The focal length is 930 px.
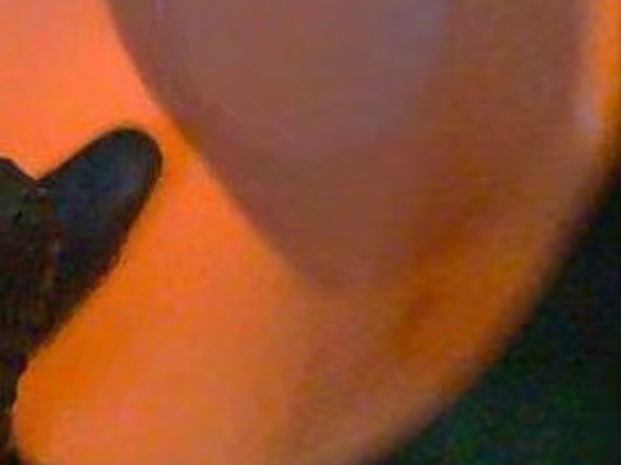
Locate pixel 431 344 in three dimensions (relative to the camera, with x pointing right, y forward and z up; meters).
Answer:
(0.016, 0.124, -0.014)

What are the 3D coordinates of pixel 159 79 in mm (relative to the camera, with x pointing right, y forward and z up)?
(-39, 234, 40)

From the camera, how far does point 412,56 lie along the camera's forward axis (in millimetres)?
169

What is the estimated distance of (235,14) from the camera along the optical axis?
0.21 meters

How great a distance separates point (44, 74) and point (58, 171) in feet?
0.10

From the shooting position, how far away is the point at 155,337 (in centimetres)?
19.2

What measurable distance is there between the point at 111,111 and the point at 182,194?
3.6cm

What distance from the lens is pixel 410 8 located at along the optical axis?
0.551 feet

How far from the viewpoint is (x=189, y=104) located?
228 mm

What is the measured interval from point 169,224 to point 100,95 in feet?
0.15

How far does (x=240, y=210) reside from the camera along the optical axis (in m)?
0.21

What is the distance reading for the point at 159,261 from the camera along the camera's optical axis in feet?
0.68

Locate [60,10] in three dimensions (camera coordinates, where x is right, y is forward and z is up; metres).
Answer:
(-0.065, 0.232, 0.058)

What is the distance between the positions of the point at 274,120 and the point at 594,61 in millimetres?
118

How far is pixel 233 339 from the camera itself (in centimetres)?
18.1

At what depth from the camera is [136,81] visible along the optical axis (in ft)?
0.77

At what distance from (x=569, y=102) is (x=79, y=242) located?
0.14 metres
